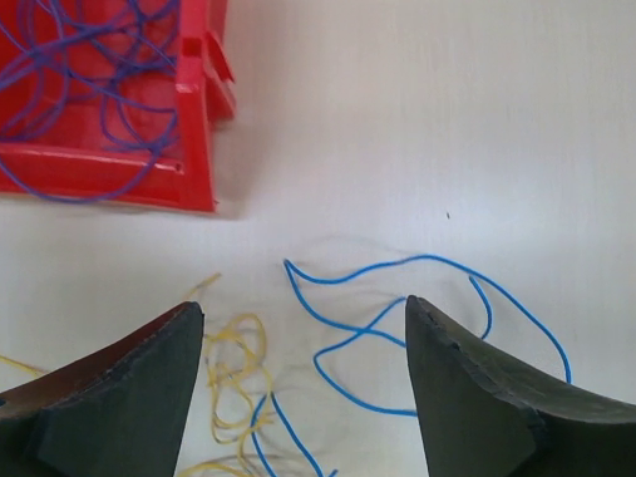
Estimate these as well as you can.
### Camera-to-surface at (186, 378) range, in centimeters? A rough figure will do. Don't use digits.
Thirteen centimetres

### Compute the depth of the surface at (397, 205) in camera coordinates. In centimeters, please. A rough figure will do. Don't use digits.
Twenty-six centimetres

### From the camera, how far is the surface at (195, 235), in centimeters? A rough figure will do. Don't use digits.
Twenty-six centimetres

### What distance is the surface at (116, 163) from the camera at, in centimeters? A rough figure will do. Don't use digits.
Twenty-one centimetres

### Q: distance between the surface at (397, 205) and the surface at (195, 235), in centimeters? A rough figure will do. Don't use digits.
Eleven centimetres

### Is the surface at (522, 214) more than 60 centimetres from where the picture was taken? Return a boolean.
False

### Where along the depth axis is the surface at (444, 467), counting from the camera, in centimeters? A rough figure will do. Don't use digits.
Ten centimetres

